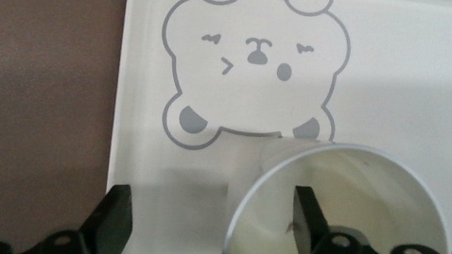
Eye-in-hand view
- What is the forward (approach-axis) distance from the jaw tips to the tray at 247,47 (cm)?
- Looks like 4.2 cm.
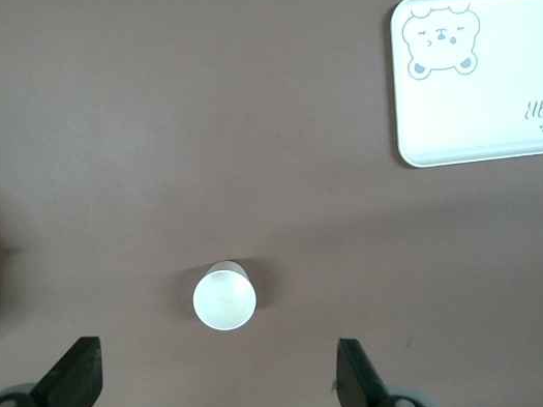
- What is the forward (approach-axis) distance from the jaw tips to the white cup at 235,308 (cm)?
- Looks like 32.0 cm.
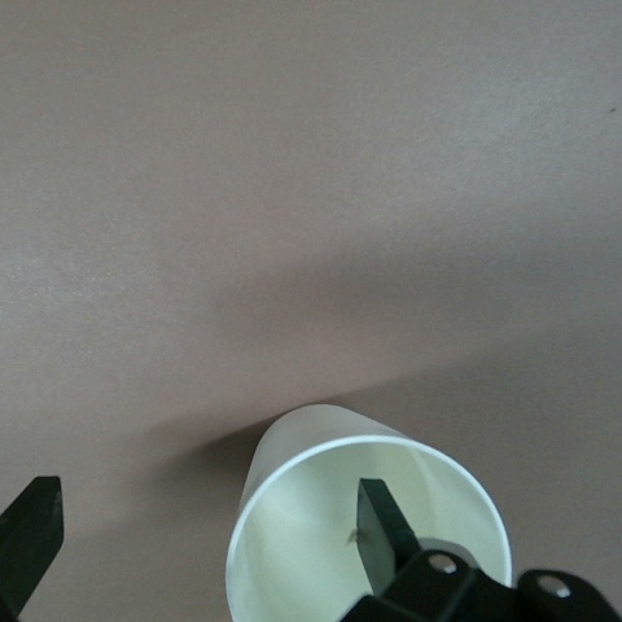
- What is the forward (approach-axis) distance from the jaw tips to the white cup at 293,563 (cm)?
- Looks like 3.0 cm.
